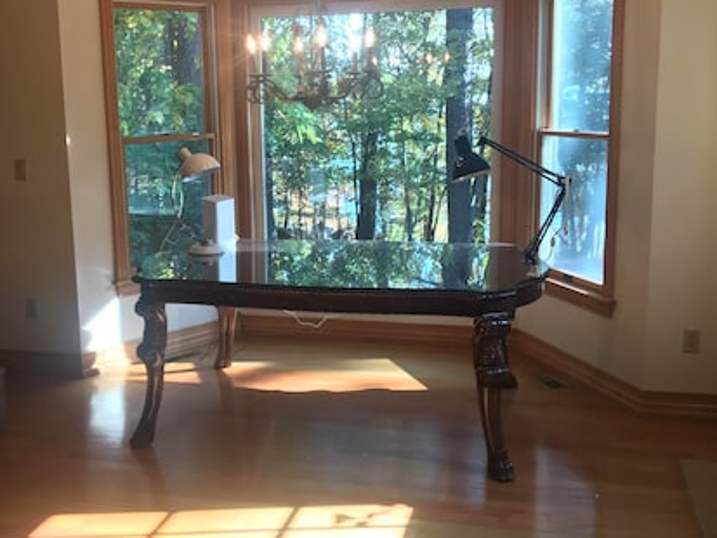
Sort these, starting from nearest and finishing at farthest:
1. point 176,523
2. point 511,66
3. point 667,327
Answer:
1. point 176,523
2. point 667,327
3. point 511,66

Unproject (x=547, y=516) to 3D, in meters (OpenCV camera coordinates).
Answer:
(0.67, 0.88, 3.28)

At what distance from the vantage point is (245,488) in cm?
349

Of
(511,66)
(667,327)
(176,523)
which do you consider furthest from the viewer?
(511,66)

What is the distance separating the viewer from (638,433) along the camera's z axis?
407 cm

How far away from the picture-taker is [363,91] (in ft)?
12.1

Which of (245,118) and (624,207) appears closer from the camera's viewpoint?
(624,207)

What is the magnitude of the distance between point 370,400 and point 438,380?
0.46 metres

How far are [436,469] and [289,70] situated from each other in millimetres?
2742

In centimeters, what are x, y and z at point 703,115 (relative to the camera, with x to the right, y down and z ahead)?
(149, -67, 403)

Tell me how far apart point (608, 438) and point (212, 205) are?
2.11 metres

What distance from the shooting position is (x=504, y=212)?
5.26 metres

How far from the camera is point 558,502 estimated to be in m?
3.39

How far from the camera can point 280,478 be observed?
359 centimetres

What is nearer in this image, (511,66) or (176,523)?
(176,523)

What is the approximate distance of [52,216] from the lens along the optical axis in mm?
4687

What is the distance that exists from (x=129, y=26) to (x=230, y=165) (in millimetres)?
995

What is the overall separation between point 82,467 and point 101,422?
501 mm

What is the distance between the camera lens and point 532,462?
3744 mm

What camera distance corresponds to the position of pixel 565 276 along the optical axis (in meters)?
4.90

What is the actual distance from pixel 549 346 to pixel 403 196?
1244 millimetres

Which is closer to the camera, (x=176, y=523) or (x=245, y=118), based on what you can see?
(x=176, y=523)

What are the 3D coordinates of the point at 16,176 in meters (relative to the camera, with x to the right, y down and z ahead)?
(-1.81, -0.49, 4.70)
